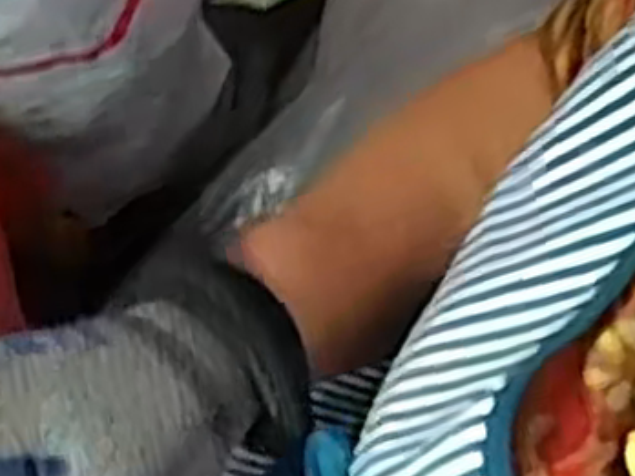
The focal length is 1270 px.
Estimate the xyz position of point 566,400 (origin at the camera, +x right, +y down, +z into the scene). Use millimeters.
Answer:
(53, 34, 276)

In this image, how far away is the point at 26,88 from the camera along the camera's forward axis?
0.675 metres

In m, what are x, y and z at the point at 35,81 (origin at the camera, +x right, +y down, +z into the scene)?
(-0.151, -0.084, 0.668)

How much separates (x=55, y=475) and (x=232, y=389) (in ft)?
0.177

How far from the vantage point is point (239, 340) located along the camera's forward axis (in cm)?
34.7

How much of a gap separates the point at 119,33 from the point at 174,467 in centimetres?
39.2

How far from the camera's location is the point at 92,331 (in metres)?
0.337

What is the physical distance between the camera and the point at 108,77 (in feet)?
2.270

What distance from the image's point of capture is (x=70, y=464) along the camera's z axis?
309 millimetres

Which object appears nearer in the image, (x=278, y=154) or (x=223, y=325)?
(x=223, y=325)

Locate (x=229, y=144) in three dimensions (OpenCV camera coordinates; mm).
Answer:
(-83, -87, 1187)

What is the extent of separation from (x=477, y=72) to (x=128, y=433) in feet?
0.663

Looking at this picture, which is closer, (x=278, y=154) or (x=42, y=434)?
(x=42, y=434)

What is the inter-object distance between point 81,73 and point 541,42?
1.008 ft

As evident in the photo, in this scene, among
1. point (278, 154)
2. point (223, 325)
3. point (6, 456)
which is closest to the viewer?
point (6, 456)

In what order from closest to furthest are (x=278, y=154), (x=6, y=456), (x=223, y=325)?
(x=6, y=456) → (x=223, y=325) → (x=278, y=154)

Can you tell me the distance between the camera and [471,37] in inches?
35.75

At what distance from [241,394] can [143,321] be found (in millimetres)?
34

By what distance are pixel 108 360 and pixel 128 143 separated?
50.0 centimetres

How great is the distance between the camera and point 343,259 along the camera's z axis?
381 millimetres

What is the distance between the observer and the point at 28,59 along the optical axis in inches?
25.43

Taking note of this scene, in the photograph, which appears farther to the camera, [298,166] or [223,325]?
[298,166]

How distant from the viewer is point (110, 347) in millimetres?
328
